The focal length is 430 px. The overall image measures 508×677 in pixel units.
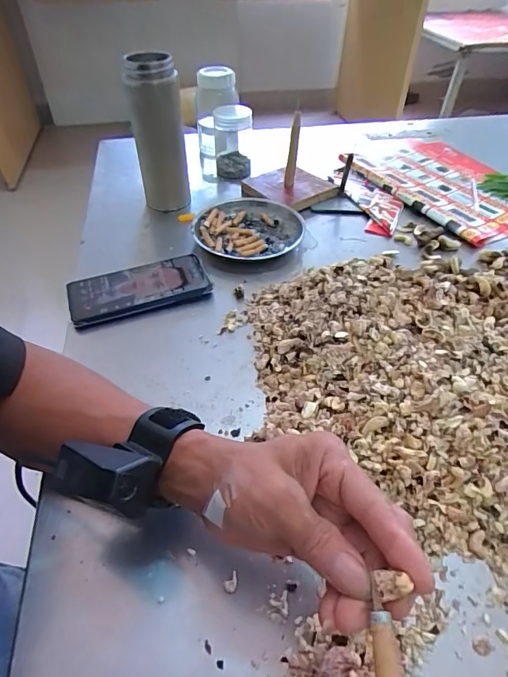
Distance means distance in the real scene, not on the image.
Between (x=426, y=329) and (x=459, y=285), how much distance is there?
0.310 ft

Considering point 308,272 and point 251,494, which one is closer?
point 251,494

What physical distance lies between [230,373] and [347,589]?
0.764ft

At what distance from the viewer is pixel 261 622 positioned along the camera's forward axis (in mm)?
272

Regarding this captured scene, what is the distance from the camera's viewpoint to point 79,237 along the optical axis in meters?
0.620

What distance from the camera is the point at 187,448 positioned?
0.865 feet

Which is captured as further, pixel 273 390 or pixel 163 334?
pixel 163 334

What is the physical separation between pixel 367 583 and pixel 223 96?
706 millimetres

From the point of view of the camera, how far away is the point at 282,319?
1.474 ft

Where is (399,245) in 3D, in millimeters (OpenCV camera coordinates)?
(194, -125, 577)

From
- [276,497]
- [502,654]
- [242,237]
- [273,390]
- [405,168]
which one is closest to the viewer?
[276,497]

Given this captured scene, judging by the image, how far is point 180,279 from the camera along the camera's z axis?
1.667 ft

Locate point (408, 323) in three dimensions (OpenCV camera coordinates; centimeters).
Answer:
(15.0, -1.4, 42.1)

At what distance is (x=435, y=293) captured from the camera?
1.475 feet

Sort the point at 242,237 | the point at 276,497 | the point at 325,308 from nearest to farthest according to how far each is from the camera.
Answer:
1. the point at 276,497
2. the point at 325,308
3. the point at 242,237

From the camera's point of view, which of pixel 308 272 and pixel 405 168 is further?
pixel 405 168

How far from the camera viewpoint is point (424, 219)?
2.012 ft

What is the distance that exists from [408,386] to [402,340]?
0.061m

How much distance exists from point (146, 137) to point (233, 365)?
0.373 metres

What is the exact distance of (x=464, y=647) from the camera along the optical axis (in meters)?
0.264

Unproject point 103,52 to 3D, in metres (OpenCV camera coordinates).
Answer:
(-0.178, -0.338, 0.511)

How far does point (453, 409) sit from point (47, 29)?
620mm

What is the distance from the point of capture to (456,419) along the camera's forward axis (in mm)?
333
